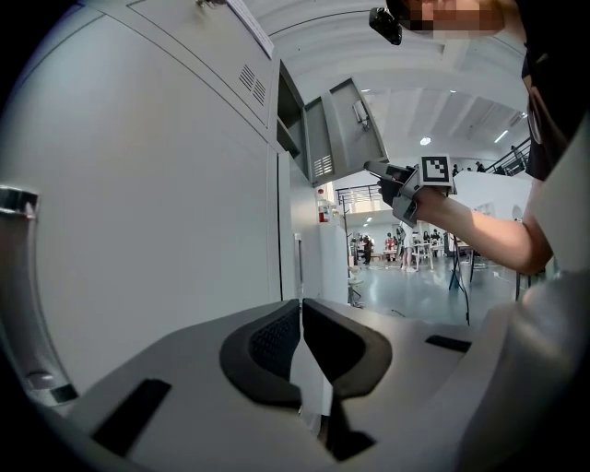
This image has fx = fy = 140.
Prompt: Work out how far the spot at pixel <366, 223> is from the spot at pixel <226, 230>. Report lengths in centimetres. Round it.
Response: ~470 cm

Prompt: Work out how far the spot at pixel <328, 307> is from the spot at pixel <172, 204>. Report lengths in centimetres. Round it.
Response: ~13 cm

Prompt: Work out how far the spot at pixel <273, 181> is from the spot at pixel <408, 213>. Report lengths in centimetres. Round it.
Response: ~29 cm

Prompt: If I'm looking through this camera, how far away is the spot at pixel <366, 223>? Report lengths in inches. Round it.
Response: ~165 in

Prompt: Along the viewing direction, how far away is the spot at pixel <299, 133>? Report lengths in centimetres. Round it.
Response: ~52 cm

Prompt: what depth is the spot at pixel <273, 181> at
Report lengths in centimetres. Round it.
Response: ~22 cm

